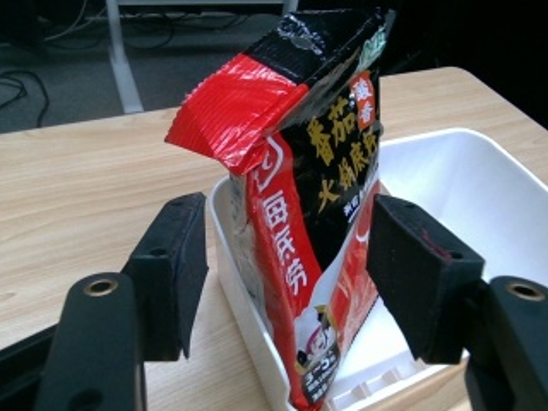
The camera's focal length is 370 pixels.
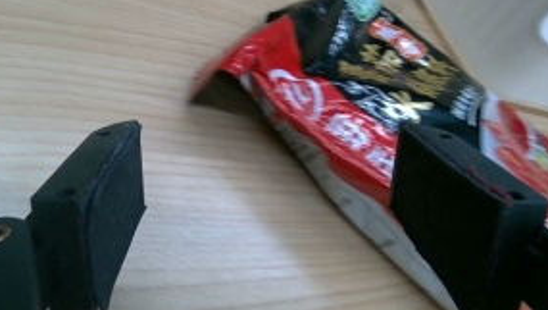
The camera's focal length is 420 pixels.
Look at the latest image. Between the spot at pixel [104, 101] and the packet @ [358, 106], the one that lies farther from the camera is the packet @ [358, 106].
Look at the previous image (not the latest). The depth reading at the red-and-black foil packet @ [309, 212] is 19 centimetres.
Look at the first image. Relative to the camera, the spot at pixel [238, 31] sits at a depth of 195 centimetres.
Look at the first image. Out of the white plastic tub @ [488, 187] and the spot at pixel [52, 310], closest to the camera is the spot at pixel [52, 310].
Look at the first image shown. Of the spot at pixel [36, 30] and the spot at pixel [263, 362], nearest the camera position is the spot at pixel [263, 362].
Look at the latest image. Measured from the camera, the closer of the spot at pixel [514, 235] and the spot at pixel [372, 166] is the spot at pixel [514, 235].
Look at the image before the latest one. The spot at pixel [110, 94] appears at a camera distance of 143 centimetres.
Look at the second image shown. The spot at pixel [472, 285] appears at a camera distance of 8 centimetres.
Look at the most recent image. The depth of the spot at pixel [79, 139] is 14 centimetres.
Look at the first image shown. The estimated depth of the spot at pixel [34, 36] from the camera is 127 centimetres.
